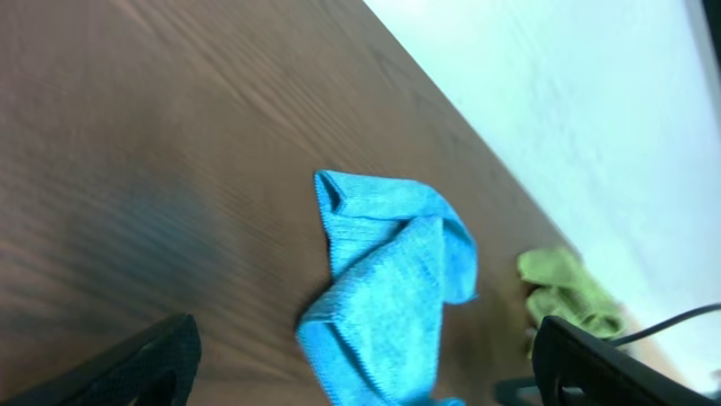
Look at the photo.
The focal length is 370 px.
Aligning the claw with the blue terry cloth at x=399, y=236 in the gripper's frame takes 34 millimeters right and 103 millimeters down.
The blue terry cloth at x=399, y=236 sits 336 millimeters from the camera.
